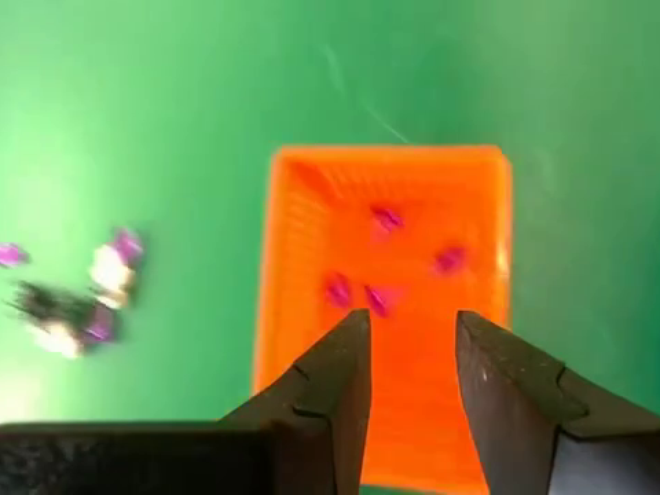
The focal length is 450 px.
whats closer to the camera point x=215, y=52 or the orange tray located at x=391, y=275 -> the orange tray located at x=391, y=275
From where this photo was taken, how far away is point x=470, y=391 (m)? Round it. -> ~0.09 m
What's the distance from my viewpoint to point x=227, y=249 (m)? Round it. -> ~0.29 m
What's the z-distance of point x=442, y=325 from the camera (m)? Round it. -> ~0.25 m
